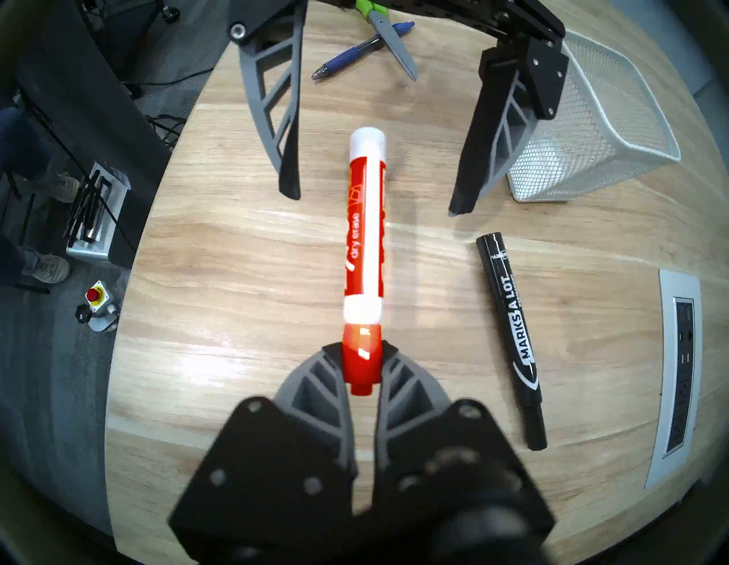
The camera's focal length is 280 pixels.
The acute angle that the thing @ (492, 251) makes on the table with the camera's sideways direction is 78 degrees.
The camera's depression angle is 78 degrees.
